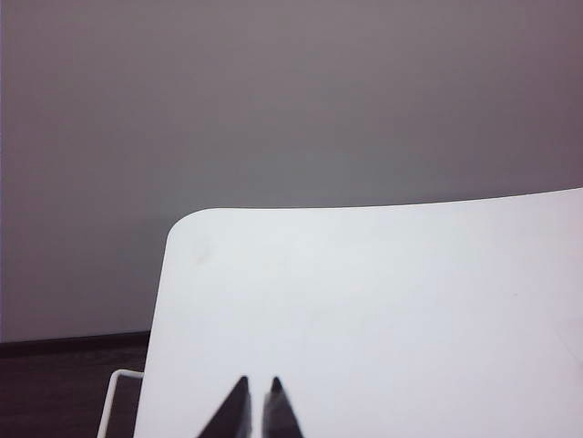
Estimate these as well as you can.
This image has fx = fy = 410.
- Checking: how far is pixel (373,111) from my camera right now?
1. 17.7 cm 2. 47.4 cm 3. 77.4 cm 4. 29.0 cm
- 3
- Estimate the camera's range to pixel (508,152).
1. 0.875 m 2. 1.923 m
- 1
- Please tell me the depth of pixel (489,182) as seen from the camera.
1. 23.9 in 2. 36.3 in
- 2
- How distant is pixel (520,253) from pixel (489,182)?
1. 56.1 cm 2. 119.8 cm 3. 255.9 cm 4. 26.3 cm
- 1
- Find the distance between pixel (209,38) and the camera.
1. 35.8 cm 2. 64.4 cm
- 2
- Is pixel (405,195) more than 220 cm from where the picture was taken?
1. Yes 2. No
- 2
